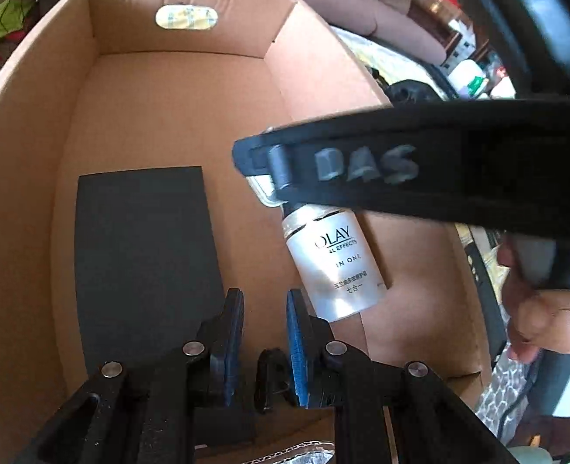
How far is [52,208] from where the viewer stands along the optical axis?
124mm

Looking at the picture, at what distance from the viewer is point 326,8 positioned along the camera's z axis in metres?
0.73

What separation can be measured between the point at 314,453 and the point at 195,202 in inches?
6.31

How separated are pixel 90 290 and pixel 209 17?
0.26m

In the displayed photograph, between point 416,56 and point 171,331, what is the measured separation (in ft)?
5.05

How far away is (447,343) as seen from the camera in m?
0.12

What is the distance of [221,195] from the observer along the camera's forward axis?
179 millimetres

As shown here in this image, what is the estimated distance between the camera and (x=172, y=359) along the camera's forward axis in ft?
0.23

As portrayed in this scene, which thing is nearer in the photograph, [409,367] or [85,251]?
[409,367]

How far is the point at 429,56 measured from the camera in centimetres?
107.0

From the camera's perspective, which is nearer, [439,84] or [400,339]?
[400,339]

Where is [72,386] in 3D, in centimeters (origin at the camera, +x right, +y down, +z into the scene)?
(-11.5, 8.7, 9.6)

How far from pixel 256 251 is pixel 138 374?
0.11 metres

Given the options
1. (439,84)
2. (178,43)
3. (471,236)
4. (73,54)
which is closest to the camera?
(73,54)

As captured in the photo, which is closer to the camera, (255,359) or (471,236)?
(255,359)

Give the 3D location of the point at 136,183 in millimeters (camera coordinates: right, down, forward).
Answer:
(-92, -30, 148)

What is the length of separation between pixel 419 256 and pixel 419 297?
0.080 ft

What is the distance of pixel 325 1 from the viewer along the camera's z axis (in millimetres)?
710

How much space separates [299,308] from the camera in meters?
0.10

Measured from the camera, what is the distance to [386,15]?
88.2cm

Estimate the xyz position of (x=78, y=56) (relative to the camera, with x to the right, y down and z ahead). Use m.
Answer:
(-0.171, -0.150, 0.140)

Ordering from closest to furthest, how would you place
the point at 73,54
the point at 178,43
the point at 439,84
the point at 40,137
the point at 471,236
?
the point at 40,137 < the point at 73,54 < the point at 178,43 < the point at 471,236 < the point at 439,84

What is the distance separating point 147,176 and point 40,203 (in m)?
0.07
